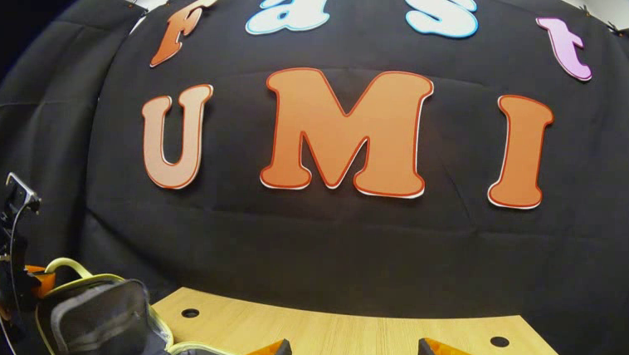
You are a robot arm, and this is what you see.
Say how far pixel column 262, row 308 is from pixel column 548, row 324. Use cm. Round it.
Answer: It comes to 87cm.
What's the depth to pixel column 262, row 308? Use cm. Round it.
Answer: Approximately 65cm.
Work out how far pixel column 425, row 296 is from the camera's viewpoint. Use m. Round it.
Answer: Looks like 0.56m.
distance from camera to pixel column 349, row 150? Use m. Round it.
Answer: About 0.55m from the camera.
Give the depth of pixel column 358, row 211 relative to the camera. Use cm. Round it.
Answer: The camera is 57cm from pixel column 358, row 211.
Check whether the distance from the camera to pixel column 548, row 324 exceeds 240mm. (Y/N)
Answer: Y
